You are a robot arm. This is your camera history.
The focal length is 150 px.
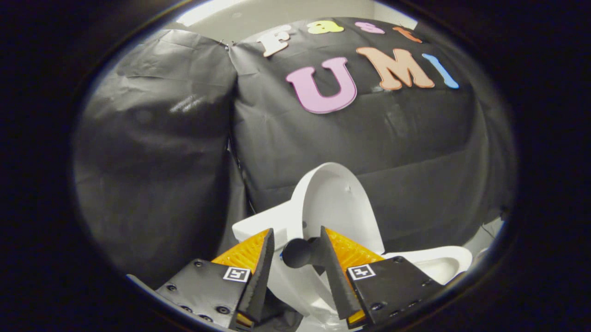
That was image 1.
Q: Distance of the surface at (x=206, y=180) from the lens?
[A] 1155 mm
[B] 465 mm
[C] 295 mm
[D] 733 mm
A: B
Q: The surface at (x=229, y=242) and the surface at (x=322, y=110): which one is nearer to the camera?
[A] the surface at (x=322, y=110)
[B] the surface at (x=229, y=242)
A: B
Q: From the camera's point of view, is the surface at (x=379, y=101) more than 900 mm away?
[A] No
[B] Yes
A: A
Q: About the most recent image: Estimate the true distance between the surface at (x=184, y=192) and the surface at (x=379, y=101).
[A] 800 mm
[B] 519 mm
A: A
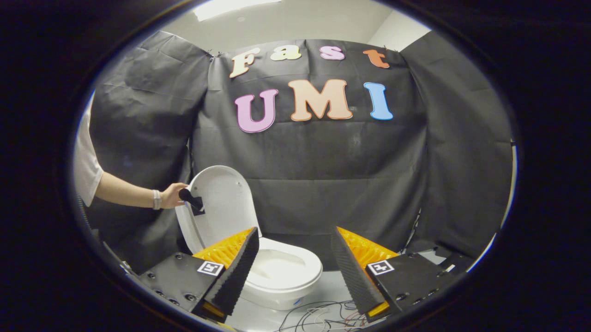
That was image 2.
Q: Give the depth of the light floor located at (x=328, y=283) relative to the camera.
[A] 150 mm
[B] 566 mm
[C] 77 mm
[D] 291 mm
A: B
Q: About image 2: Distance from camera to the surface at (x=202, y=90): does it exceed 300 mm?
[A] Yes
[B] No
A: A
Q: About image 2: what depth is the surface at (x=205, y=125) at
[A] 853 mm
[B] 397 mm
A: A
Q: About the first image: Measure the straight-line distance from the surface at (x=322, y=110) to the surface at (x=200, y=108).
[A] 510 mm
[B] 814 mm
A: A
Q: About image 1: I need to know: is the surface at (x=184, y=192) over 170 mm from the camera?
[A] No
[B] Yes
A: B
